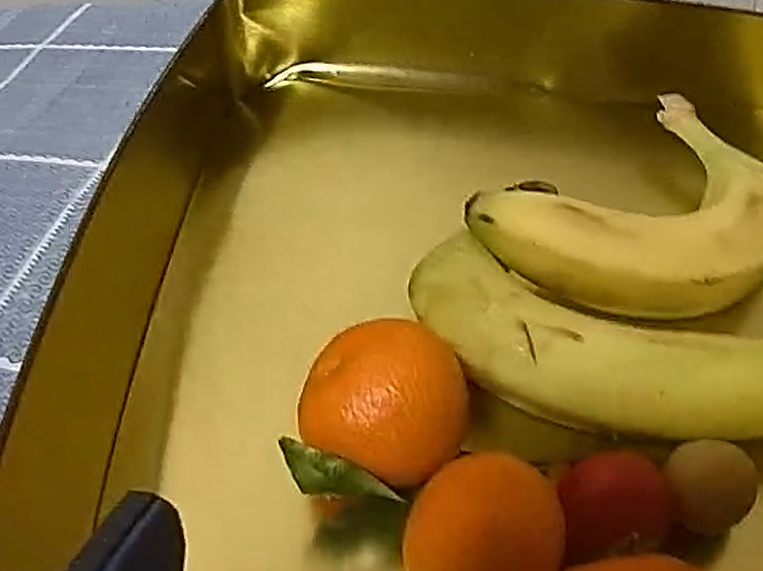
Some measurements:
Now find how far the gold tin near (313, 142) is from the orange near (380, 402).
About 16.1 cm
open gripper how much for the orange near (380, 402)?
About 3.9 cm
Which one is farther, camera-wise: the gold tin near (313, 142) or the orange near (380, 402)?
The gold tin
